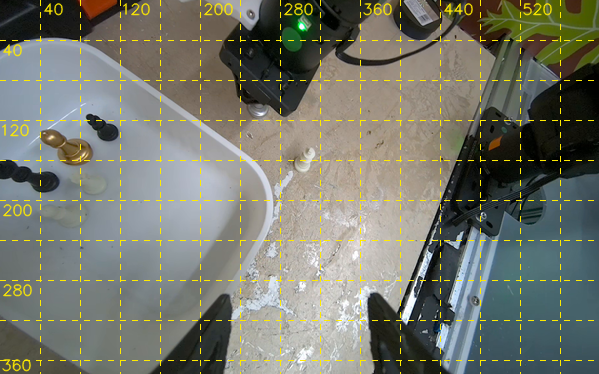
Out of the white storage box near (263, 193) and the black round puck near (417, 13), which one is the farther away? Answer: the black round puck
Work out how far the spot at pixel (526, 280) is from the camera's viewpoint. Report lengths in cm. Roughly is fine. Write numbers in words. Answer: twenty-nine centimetres
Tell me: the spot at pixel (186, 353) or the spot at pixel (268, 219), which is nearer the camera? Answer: the spot at pixel (186, 353)
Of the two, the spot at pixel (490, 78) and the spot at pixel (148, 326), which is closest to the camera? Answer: the spot at pixel (148, 326)
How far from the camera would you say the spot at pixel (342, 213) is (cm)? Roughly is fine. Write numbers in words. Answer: twenty-seven centimetres
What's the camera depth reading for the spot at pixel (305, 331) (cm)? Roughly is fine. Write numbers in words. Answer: twenty-three centimetres
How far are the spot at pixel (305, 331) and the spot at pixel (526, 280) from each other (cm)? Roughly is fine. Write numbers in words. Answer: thirty-one centimetres
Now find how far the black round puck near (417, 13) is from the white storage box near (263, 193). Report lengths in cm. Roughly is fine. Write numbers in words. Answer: forty centimetres
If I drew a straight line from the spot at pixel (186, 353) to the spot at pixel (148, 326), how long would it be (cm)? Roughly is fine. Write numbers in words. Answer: seventeen centimetres
